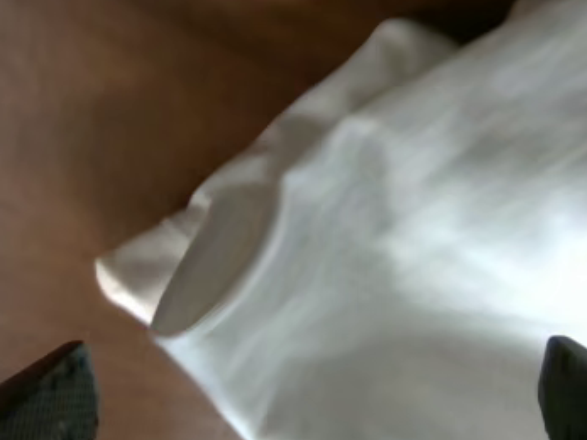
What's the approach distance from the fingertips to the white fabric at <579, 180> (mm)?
About 51 millimetres.
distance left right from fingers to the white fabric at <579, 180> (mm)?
Right by 64 millimetres.
